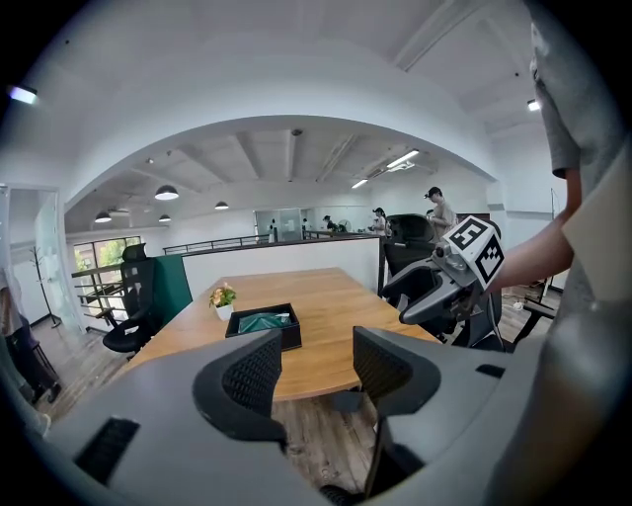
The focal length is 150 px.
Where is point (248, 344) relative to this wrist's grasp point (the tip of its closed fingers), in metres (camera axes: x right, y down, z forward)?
(-0.044, -0.004, -0.041)

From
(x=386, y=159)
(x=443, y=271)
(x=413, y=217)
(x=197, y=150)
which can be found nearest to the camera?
(x=443, y=271)

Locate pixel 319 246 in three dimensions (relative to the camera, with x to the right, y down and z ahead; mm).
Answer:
(35, -56, 1258)

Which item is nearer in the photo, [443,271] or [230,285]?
[443,271]

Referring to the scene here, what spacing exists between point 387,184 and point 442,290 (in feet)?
21.414

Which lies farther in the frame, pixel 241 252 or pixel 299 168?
pixel 299 168

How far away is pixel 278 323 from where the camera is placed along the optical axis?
41.6 cm

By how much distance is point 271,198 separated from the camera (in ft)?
18.848

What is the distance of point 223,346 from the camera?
6.2 cm

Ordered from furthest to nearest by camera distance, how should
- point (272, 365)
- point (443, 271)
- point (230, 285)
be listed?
1. point (230, 285)
2. point (443, 271)
3. point (272, 365)

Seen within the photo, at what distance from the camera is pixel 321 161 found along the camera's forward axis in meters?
4.872

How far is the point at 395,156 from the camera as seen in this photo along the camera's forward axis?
3649 mm

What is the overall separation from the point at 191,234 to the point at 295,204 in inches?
186.40

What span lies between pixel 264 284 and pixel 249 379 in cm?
98.1

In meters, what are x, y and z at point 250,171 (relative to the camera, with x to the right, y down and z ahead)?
(-2.520, -3.178, 5.096)

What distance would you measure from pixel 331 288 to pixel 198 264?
113.9 centimetres

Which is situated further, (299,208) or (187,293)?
(299,208)

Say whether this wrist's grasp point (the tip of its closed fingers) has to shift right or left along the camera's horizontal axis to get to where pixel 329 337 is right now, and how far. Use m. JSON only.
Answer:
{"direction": "right", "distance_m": 0.038}

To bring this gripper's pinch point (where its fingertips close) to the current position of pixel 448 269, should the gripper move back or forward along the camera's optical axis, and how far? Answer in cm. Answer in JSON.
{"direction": "forward", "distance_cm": 7.8}

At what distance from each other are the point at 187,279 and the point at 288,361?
52.27 inches

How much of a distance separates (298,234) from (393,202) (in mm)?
3957

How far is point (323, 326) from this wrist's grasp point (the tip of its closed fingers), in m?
0.452

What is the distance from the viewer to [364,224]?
20.973 ft

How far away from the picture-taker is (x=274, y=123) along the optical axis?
116.5cm

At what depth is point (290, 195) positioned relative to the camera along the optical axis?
5.846m

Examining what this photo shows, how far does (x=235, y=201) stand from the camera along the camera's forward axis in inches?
217.12

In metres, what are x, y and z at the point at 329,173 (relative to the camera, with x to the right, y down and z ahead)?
(0.566, -3.236, 5.597)
